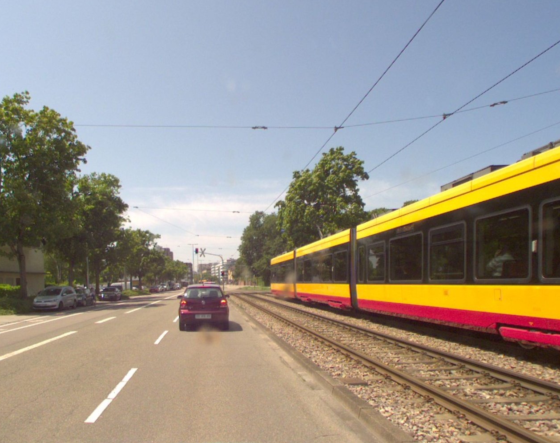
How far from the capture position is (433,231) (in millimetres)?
11015

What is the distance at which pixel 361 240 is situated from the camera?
53.1 feet

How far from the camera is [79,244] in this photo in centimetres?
3697

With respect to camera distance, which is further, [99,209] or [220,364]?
[99,209]

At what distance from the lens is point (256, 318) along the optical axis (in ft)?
55.3

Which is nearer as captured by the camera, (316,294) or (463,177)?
(463,177)

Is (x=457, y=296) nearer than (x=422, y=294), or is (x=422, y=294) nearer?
(x=457, y=296)

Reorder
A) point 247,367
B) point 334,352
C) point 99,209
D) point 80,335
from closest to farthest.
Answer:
point 247,367
point 334,352
point 80,335
point 99,209

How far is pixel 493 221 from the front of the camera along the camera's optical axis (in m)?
8.95

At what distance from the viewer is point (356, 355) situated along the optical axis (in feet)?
27.6

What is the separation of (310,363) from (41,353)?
593 cm

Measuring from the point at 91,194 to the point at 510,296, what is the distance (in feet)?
126

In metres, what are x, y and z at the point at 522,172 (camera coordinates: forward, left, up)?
(8.32, -3.93, 0.75)

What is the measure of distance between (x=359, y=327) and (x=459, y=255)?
3525 millimetres

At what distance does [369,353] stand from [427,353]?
3.50ft

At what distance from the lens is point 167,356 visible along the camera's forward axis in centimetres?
850

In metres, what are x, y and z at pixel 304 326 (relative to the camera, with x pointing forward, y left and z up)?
(14.44, -0.70, -3.46)

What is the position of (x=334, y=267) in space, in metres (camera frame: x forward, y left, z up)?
(18.72, -2.10, -1.97)

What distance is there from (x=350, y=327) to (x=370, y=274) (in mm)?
2063

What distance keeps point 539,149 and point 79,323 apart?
614 inches

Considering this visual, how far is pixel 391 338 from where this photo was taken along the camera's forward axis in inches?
420

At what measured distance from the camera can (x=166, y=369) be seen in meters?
7.10

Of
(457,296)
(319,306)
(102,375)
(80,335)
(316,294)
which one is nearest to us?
(102,375)
